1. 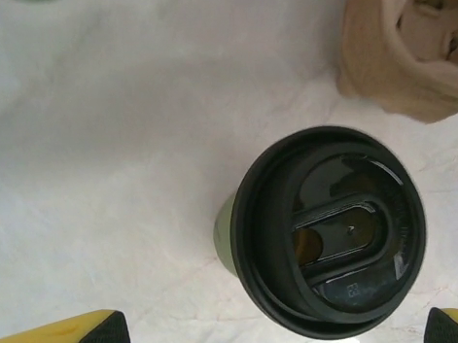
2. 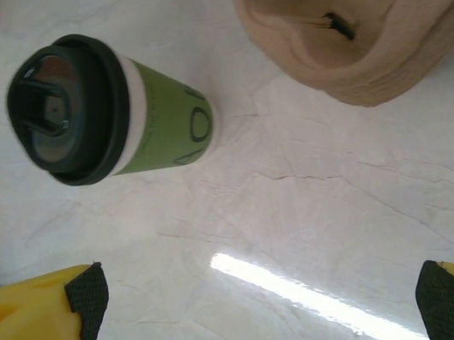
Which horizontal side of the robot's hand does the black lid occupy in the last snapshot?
left
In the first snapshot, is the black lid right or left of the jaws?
right
